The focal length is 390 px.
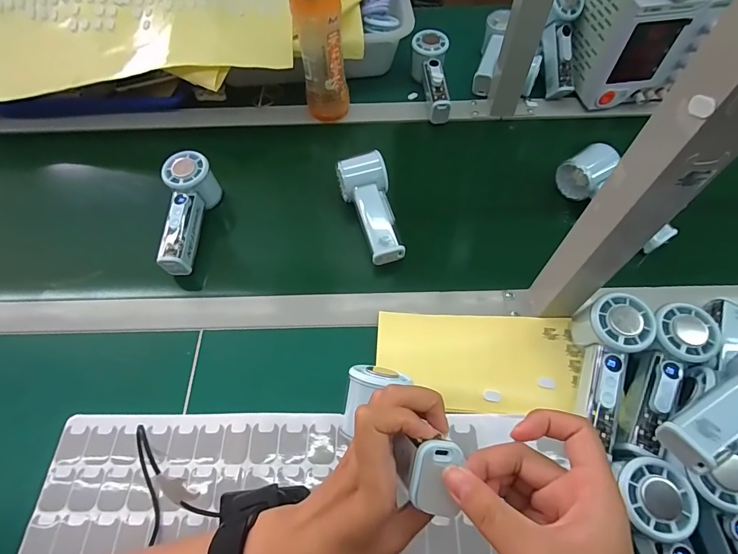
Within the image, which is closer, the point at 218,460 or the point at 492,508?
the point at 492,508

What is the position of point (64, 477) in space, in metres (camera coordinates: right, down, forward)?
(-0.277, 0.182, 0.355)

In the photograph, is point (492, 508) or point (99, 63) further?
point (99, 63)

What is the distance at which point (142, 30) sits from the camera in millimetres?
558

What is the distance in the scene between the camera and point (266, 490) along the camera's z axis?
30.4cm

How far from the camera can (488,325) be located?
427 mm

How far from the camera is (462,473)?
8.50 inches

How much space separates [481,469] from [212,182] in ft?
1.495

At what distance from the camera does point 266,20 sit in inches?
22.54

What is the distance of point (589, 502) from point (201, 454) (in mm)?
318

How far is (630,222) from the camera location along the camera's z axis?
0.949ft

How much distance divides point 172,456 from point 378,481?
24.5 centimetres

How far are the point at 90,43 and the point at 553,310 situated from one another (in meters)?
0.703

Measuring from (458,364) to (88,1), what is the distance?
0.719m

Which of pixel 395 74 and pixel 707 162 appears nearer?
pixel 707 162

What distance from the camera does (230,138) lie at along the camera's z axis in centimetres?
93.2

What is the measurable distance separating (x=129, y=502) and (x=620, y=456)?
0.436 m

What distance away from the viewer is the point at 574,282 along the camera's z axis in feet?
1.235

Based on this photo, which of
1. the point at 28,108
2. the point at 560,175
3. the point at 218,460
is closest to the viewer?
the point at 218,460

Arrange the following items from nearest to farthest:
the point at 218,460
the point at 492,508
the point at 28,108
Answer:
the point at 492,508 < the point at 218,460 < the point at 28,108

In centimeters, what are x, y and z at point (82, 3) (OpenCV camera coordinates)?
(-41.6, -39.7, 56.8)

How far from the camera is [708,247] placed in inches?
39.60

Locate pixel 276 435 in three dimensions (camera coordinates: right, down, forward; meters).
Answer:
(-0.087, 0.148, 0.365)
